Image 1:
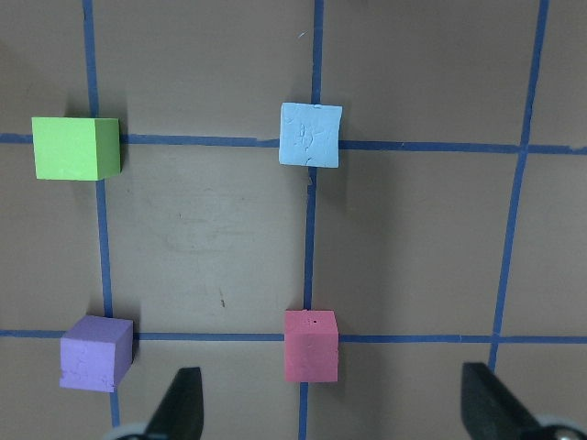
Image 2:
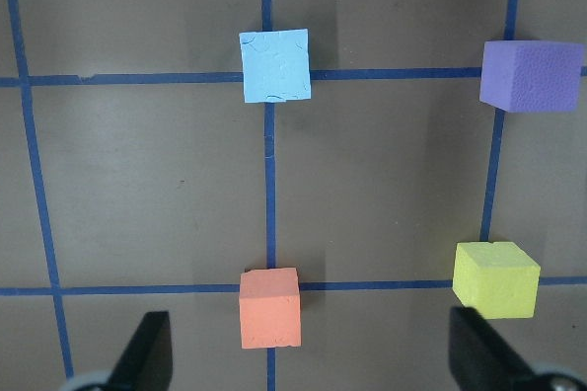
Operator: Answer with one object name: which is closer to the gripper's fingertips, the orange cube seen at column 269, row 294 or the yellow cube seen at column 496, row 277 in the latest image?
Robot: the orange cube
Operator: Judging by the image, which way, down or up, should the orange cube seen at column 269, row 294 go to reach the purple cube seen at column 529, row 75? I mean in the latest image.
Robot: up
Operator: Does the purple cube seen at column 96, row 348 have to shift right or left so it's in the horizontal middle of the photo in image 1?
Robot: right
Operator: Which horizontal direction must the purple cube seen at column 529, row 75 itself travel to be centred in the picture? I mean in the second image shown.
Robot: left
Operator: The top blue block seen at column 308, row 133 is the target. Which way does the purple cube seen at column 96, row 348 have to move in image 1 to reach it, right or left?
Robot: right
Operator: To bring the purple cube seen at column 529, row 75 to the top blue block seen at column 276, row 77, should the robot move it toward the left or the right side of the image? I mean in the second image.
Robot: left
